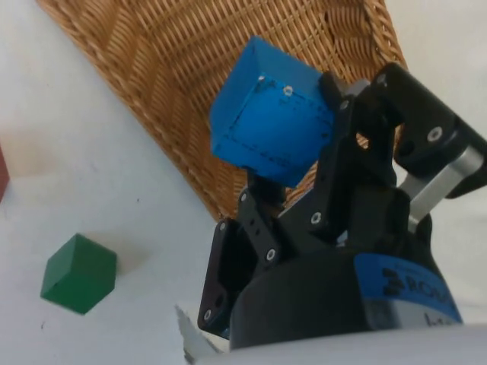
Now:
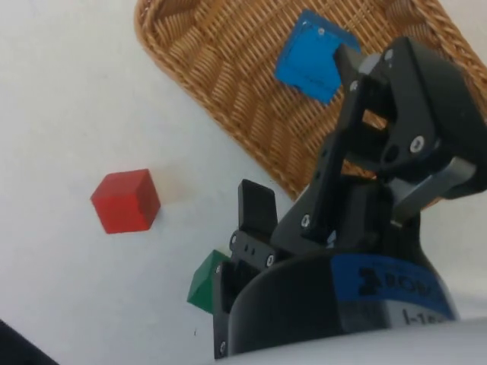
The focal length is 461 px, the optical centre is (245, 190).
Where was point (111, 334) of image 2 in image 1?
out of view
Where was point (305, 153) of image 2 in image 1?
[206, 132]
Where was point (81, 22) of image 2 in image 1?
out of view
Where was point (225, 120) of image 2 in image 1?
[123, 86]
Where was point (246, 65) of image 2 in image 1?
[148, 18]
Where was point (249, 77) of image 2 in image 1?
[150, 34]
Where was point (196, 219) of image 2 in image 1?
[58, 197]
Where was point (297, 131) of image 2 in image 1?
[200, 107]
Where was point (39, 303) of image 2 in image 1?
out of view
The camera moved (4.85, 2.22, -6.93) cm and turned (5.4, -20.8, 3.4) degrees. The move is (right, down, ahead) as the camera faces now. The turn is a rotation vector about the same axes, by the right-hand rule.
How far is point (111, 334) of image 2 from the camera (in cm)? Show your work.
Match in image 1: out of view, so can't triangulate
Depth ≈ 66.0 cm
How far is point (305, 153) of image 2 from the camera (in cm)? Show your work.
Match in image 1: (206, 132)
Lens distortion: small
Without the rotation = (206, 132) rotated by (-5.4, 20.8, -3.4) degrees = (374, 172)
Shift in x = 374 - 305 = 69 px
Pixels from centre = 374 - 245 = 129 px
Depth = (focal length * move right - pixels from centre * move ahead) / shift = (461 * 4.85 - 129 * (-6.93)) / 69 = (2235.85 - (-893.97)) / 69 = 3129.82 / 69 = 45.4 cm
